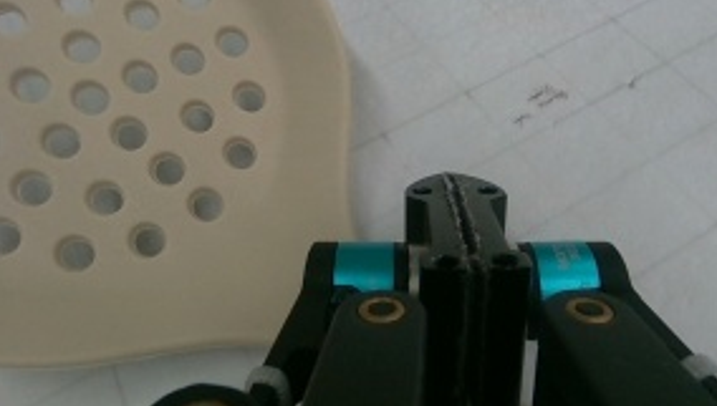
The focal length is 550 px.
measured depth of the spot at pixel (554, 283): 7.7 cm
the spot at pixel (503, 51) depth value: 13.7 cm
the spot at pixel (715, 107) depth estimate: 12.1 cm
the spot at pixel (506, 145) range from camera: 12.3 cm
